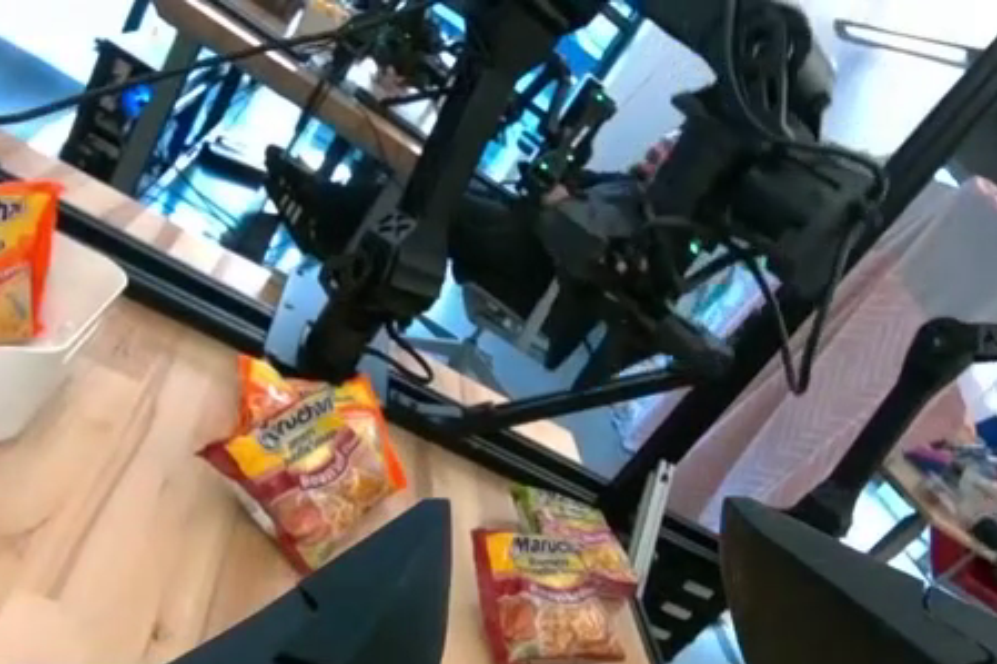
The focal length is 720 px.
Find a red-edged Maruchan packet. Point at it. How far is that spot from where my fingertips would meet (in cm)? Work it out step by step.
Where the fingertips would meet: at (585, 533), depth ≈ 11.0 cm
Red-edged Maruchan packet: at (545, 607), depth ≈ 57.8 cm
Ahead = object depth - fingertip depth = 57.8 - 11.0 = 46.8 cm
Right of the fingertips ≈ 1.1 cm
Down from the fingertips ≈ 14.2 cm
Distance = √(ahead² + right² + down²) = √(46.8² + 1.1² + 14.2²) = 48.9 cm
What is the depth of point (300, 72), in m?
1.809
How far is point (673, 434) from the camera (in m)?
0.824
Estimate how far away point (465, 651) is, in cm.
54.8
